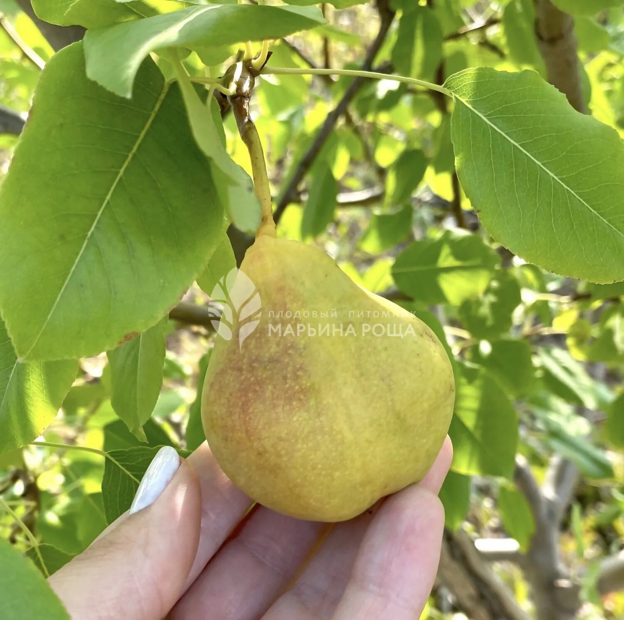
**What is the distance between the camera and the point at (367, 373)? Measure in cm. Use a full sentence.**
The depth of the point at (367, 373) is 24.5 cm.

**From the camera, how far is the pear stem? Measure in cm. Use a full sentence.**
The pear stem is at a depth of 25.3 cm.

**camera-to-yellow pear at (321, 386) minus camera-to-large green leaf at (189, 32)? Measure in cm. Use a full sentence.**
The difference in camera distance, the yellow pear at (321, 386) minus the large green leaf at (189, 32), is 5.0 cm.

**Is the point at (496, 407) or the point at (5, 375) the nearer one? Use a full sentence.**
Of the point at (496, 407) and the point at (5, 375), nearest the camera position is the point at (5, 375).

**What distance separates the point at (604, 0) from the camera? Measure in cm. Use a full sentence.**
The point at (604, 0) appears at a camera distance of 31.4 cm.

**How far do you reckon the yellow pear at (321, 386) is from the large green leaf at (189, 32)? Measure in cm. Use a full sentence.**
The large green leaf at (189, 32) lies at a distance from the yellow pear at (321, 386) of about 10.0 cm.

